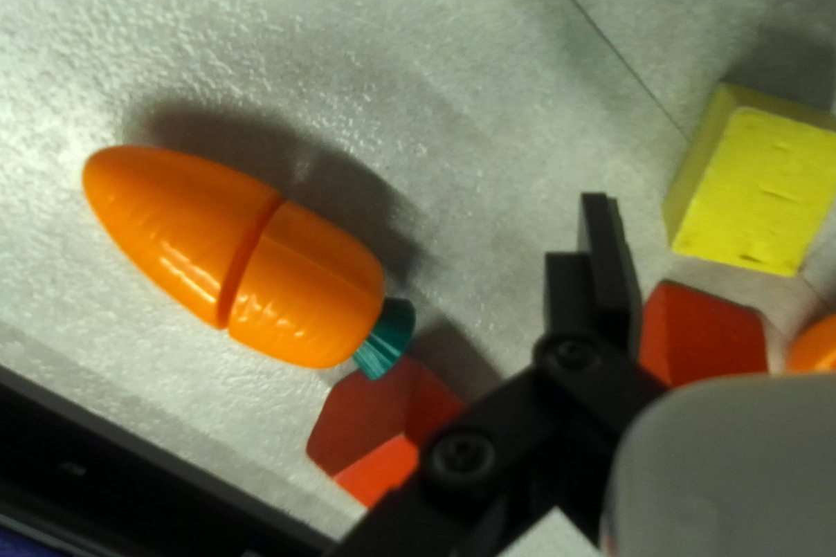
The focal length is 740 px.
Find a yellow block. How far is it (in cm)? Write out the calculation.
Location: (774, 149)
Opposite edges: (688, 153), (825, 216)
Apparent span = √((825 - 688)² + (216 - 153)²) = 151 px
Actual span ≈ 3.7 cm
Distance = focal length × actual span / apparent span = 740 × 3.7 / 151 = 18.1 cm
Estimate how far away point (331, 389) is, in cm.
21.4
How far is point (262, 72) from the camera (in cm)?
17.1
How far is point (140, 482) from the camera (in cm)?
21.6
